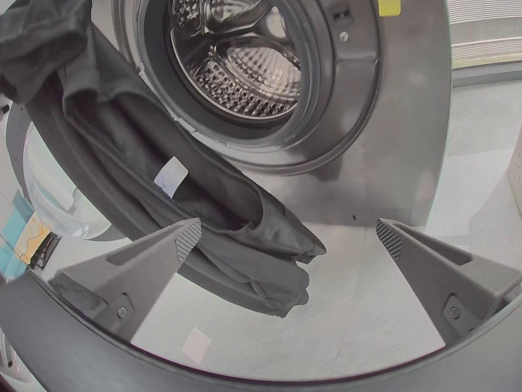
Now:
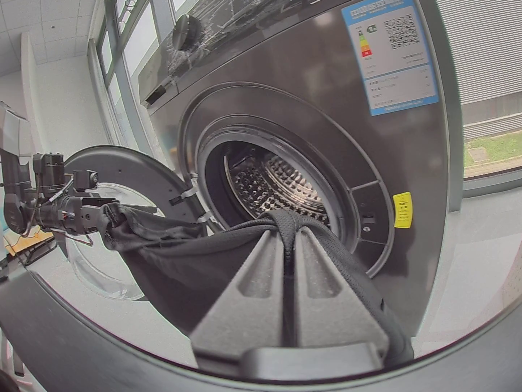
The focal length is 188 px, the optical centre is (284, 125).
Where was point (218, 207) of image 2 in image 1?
[173, 97]
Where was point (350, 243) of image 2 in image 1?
[327, 72]
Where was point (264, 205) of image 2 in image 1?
[230, 93]
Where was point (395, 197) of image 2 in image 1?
out of view
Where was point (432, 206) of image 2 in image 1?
out of view
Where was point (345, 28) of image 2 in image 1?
out of view
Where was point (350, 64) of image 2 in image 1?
out of view
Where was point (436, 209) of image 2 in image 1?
out of view
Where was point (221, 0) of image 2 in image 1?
out of view
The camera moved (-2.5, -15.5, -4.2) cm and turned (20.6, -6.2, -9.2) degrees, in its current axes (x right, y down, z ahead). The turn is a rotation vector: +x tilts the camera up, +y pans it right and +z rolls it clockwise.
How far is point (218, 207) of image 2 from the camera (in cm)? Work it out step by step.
Match in image 1: (173, 97)
Lens distortion: too large to triangulate
Depth by eye ≈ 41.4 cm
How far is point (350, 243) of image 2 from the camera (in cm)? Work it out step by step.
Match in image 1: (327, 72)
Lens distortion: too large to triangulate
Depth by eye ≈ 25.1 cm
